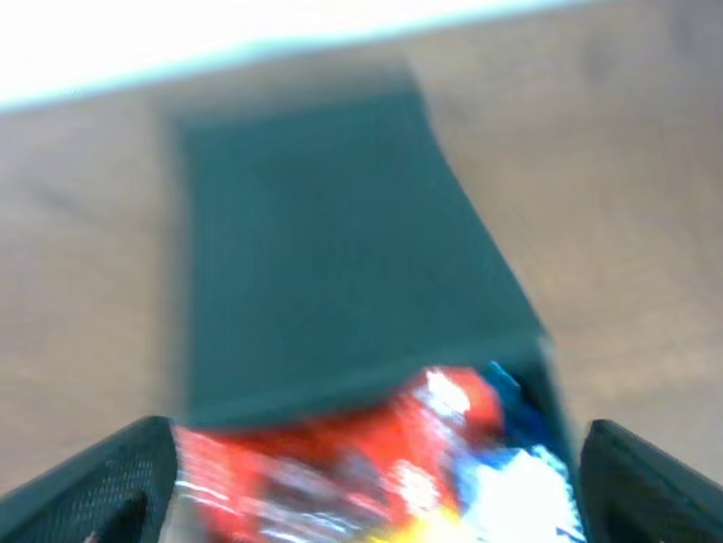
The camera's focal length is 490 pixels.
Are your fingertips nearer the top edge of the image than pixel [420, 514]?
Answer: Yes.
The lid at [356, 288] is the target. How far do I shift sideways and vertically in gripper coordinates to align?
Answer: Move the gripper 11 mm left and 74 mm down.
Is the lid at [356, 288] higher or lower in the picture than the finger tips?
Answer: In the picture, the lid at [356, 288] appears higher than the finger tips.
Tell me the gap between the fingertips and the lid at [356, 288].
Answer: It measures 216 mm.
